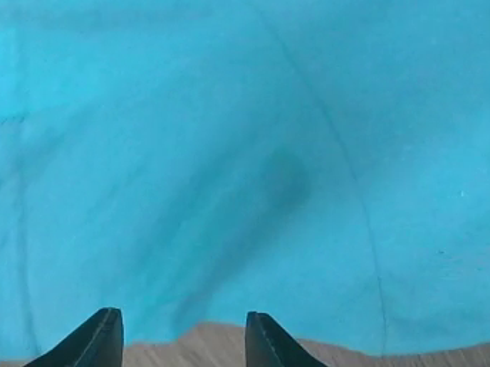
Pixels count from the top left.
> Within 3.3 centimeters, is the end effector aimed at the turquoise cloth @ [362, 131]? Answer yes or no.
no
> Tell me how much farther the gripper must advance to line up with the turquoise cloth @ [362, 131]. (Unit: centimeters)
9.1 centimeters
